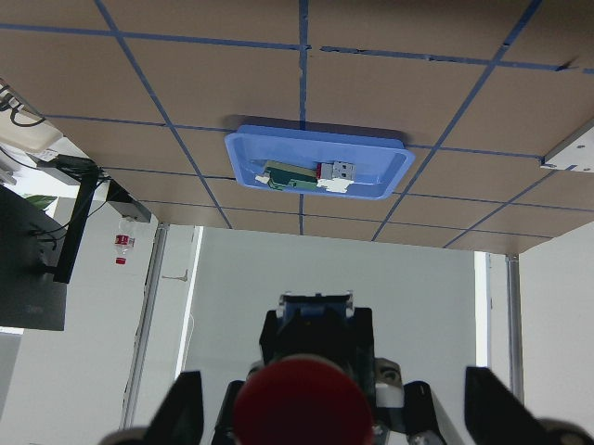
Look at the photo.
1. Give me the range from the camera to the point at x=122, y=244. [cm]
144.9 cm
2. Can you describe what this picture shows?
A robot gripper with a round red part reaches toward a brown surface marked with blue grid lines, where a blue tray holds a few small items, with pale walls or floor beyond.
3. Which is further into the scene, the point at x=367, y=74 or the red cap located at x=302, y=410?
the point at x=367, y=74
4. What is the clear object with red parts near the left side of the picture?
It is a clear bottle.
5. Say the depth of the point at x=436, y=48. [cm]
52.1 cm
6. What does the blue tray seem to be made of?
Probably plastic
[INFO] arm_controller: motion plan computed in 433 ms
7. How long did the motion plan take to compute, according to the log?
The motion plan took 433 ms to compute.
